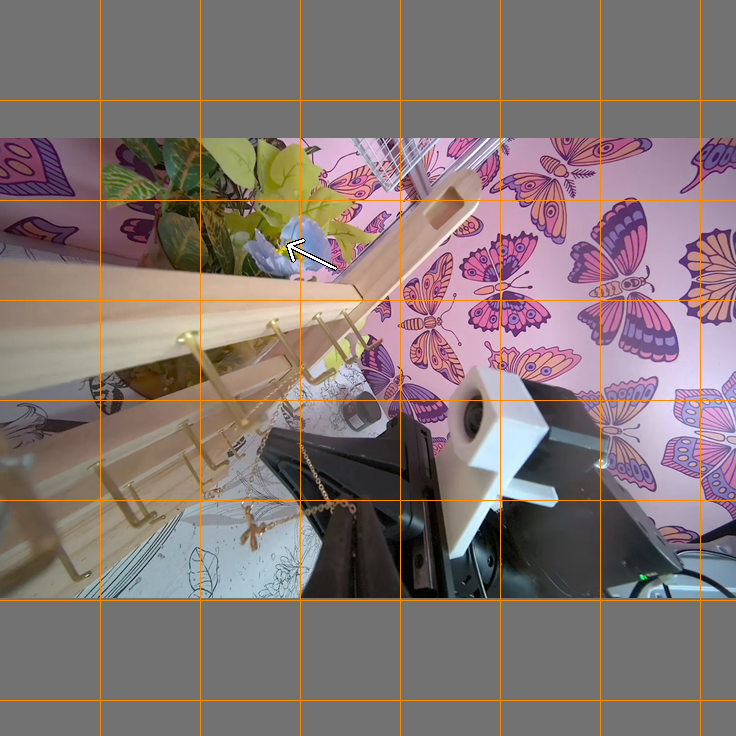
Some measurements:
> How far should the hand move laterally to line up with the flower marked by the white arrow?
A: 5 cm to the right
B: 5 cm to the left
B
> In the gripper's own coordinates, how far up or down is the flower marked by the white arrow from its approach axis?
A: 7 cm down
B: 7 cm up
B
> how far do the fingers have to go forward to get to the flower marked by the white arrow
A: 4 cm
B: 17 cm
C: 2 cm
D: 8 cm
B
